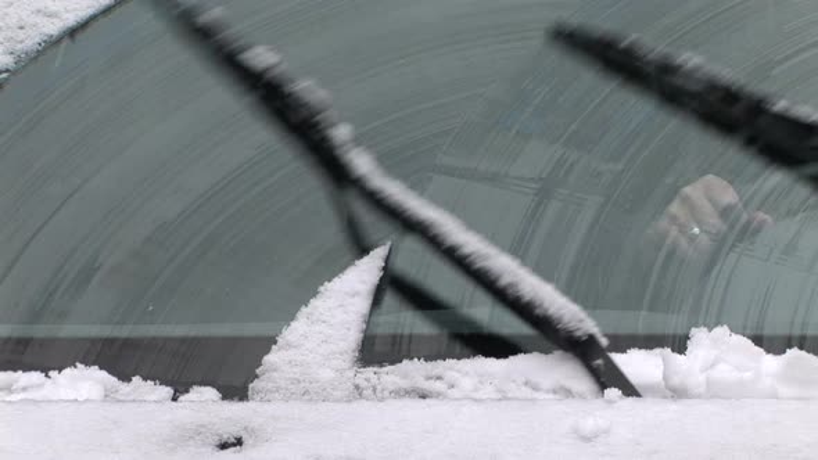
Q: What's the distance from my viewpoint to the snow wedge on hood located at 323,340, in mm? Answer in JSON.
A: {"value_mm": 1223}
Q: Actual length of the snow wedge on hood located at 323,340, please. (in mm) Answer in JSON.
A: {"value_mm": 180}
